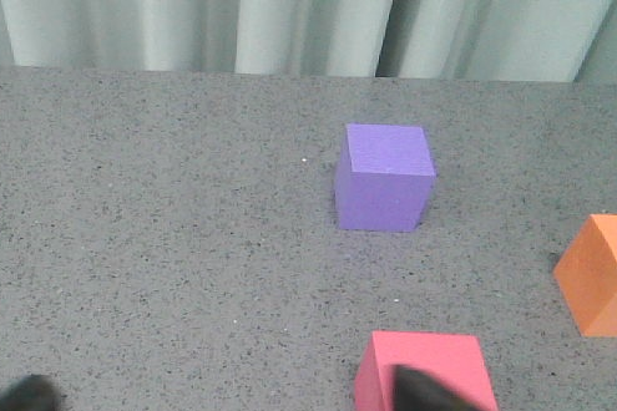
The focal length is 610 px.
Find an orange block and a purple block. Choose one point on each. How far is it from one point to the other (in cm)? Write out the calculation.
Orange block: at (587, 268), depth ≈ 42.4 cm
Purple block: at (385, 174), depth ≈ 44.8 cm
Gap across the image ≈ 14.8 cm
Depth gap = 44.8 - 42.4 = 2.4 cm
Distance = √(gap across the image² + depth gap²) = √(14.8² + 2.4²) = 15.0 cm
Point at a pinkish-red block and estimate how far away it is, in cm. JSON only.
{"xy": [451, 358], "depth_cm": 34.1}
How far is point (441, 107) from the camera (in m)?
0.607
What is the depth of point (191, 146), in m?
0.558
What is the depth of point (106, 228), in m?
0.487
